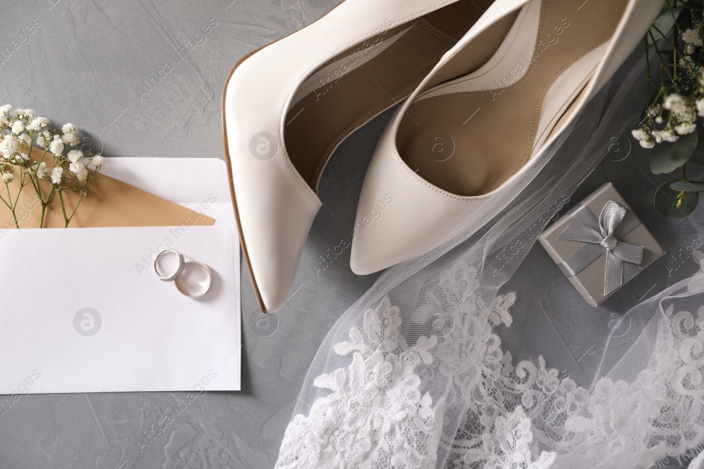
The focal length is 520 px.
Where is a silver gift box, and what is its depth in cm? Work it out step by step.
Position in the image: (600, 244)
Edge pixels: (551, 256), (649, 231)
Span in pixels = √((649 − 551)² + (256 − 231)²) = 101 px
Real span ≈ 6.0 cm
Distance = focal length × real span ÷ span in pixels = 520 × 6.0 ÷ 101 = 30.9 cm
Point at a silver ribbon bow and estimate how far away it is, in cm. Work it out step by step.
Position in the image: (603, 243)
Edge pixels: (580, 204), (626, 281)
Span in pixels = √((626 − 580)² + (281 − 204)²) = 90 px
Real span ≈ 5.3 cm
Distance = focal length × real span ÷ span in pixels = 520 × 5.3 ÷ 90 = 30.6 cm
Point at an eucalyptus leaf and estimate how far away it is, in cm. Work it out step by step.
Position in the image: (673, 154)
Edge pixels: (650, 168), (698, 137)
Span in pixels = √((698 − 650)² + (168 − 137)²) = 57 px
Real span ≈ 3.0 cm
Distance = focal length × real span ÷ span in pixels = 520 × 3.0 ÷ 57 = 27.4 cm
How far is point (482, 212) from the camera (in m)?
0.30
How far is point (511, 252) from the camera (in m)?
0.31
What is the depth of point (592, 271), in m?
0.31
